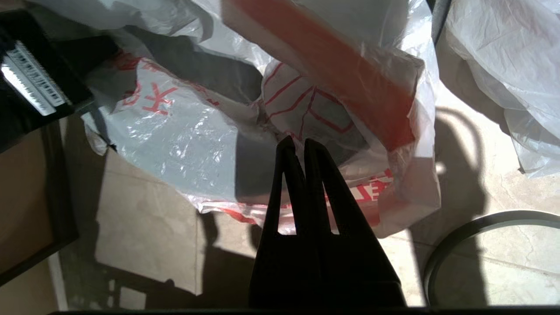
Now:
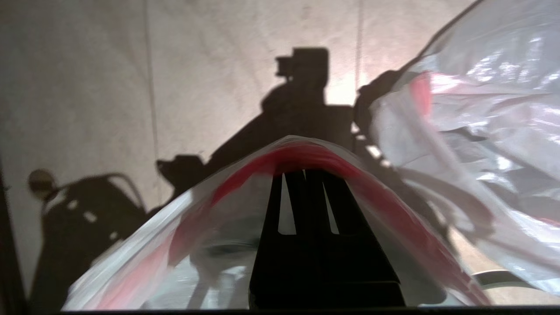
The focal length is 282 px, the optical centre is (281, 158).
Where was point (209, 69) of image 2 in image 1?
out of view
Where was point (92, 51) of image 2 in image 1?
out of view
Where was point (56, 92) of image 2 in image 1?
out of view
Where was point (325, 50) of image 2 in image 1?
out of view
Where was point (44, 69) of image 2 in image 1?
out of view
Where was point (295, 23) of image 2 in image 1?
out of view
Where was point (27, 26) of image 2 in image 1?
out of view
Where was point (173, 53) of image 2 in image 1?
out of view
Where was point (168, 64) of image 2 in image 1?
out of view
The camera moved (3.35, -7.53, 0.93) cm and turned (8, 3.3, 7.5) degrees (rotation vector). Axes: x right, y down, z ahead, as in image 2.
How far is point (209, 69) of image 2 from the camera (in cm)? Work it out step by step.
Same point in image 1: out of view, so can't triangulate
Depth: about 38.0 cm
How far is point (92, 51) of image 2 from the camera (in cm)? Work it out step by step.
Same point in image 1: out of view, so can't triangulate
Depth: about 40.6 cm
